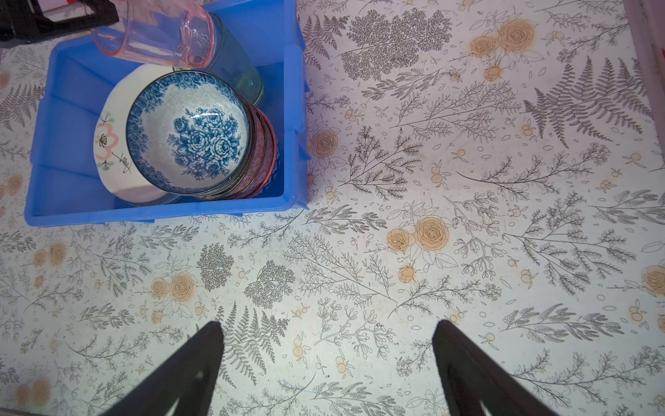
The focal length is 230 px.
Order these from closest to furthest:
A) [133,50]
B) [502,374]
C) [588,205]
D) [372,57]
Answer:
1. [502,374]
2. [133,50]
3. [588,205]
4. [372,57]

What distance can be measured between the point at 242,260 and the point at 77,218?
0.196 m

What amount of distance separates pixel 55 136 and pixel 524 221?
24.39 inches

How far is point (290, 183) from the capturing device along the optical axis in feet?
0.755

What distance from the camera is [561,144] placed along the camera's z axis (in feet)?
0.902

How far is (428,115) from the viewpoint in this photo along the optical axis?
1.019ft

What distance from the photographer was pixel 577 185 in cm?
26.6

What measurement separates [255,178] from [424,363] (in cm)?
27.7

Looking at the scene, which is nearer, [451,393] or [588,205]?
[451,393]

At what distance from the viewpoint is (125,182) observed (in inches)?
13.69

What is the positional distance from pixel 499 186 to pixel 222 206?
0.319 meters

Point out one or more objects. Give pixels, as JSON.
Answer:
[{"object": "green glass cup", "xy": [241, 68]}]

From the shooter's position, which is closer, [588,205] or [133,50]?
[133,50]

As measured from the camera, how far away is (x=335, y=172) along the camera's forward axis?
12.81 inches

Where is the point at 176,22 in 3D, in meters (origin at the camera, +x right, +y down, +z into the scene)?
(-0.148, -0.164, 0.227)

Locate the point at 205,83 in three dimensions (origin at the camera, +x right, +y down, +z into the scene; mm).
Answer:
(-127, -115, 241)

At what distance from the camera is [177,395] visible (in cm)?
6.9

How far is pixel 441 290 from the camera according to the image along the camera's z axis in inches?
10.95
